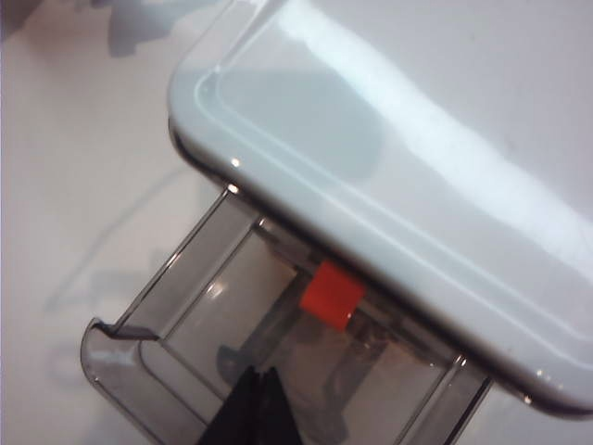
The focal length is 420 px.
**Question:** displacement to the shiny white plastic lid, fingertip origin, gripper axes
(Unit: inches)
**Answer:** 1.5 inches to the right / 1.7 inches up / 1.8 inches forward.

